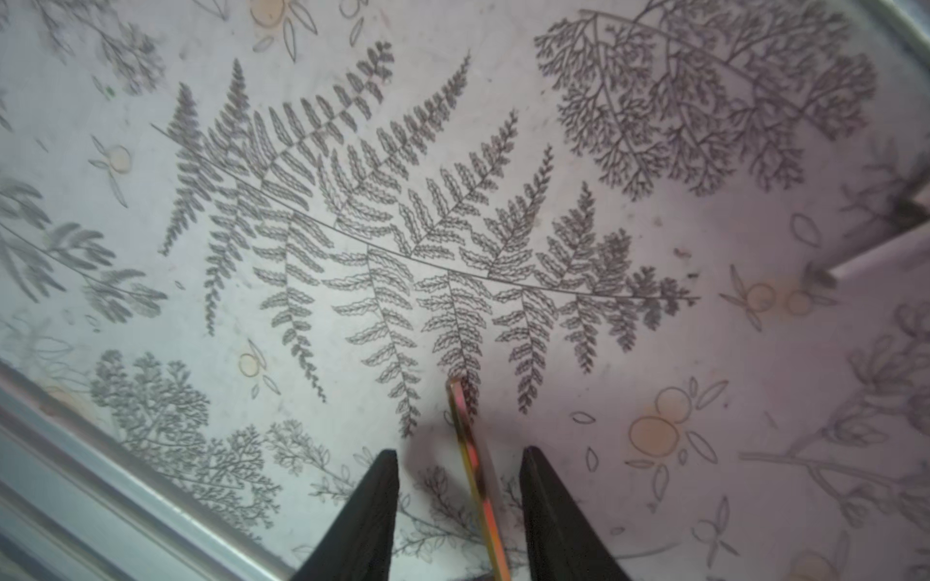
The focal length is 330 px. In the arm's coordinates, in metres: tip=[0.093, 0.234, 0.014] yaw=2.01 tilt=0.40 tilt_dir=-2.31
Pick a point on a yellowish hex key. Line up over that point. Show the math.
Yellowish hex key: pixel (475, 483)
Going straight down, the gripper lands at: (458, 459)
Error right in the picture ≈ 0.005 m
Error up in the picture ≈ -0.006 m
Picture right, in the arm's axes = (cos(yaw), sin(yaw)) = (cos(2.01), sin(2.01)) = (-0.425, 0.905)
Picture up, in the arm's axes = (-sin(yaw), cos(yaw)) = (-0.905, -0.425)
Move = error right * picture right + error up * picture up = 0.005 * (-0.425, 0.905) + (-0.006) * (-0.905, -0.425) = (0.003, 0.007) m
Goal = tip + move = (0.093, 0.234) + (0.003, 0.007) = (0.096, 0.241) m
Length of the move = sqrt(0.003^2 + 0.007^2) = 0.008 m
Lined up already (within 0.02 m)? 0.008 < 0.02, so yes
